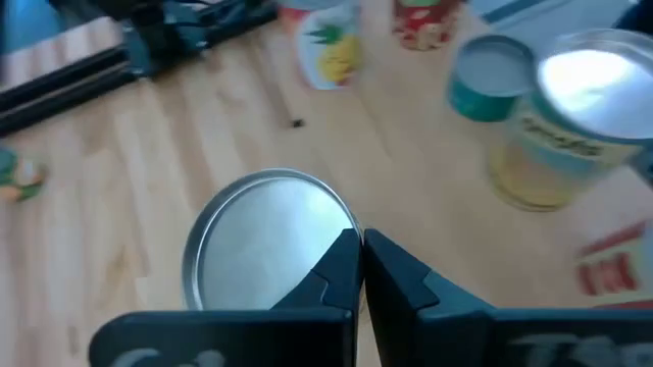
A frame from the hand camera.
Measured from the camera, the spot at pixel column 554, row 104 is 15.9cm away.
The z-distance from the camera to the spot at pixel column 558, row 154 is 17.6cm.
Along the camera's viewing axis, the spot at pixel column 265, row 330 is 3.5cm out.
The distance from the spot at pixel column 104, row 122 to the spot at pixel column 558, row 154 is 58.6cm.
From the lens, the spot at pixel column 104, row 122 is about 51.1cm away.
The camera's distance to the spot at pixel column 273, row 244 comes out to 13.5cm.
Between the spot at pixel column 300, row 51 and the spot at pixel column 110, row 292, the one that comes first in depth is the spot at pixel column 300, row 51.
The actual distance between the spot at pixel column 273, row 244 and the spot at pixel column 110, row 292 is close to 37.6cm.
